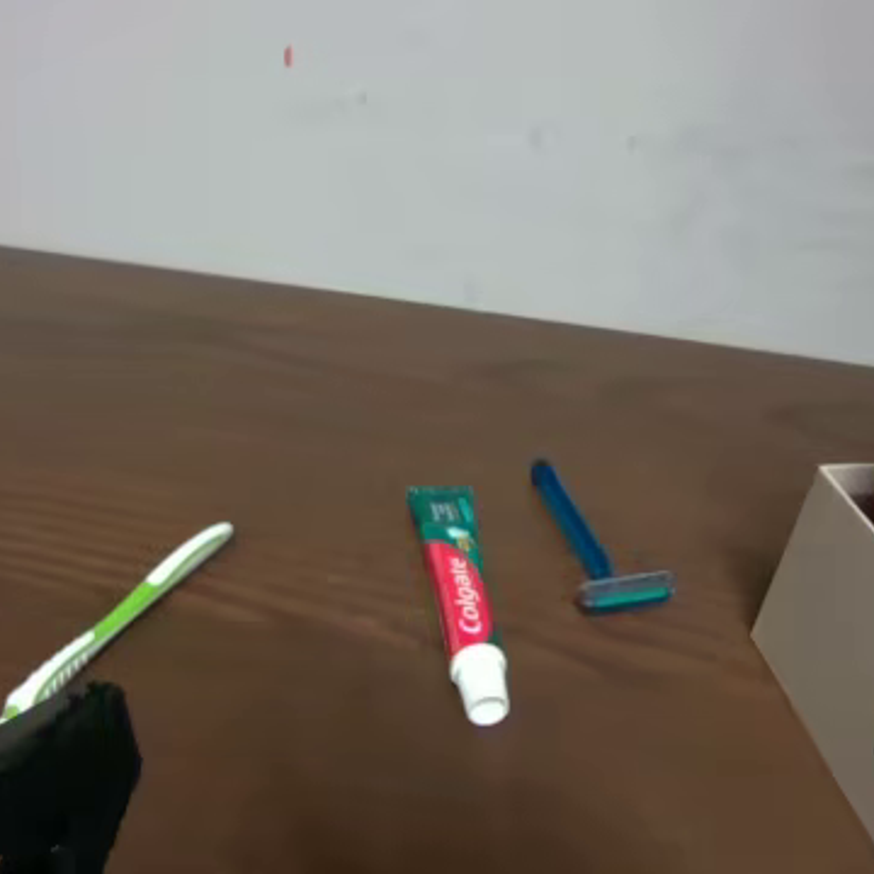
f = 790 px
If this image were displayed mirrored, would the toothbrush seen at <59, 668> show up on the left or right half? right
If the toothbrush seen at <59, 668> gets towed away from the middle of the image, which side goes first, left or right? left
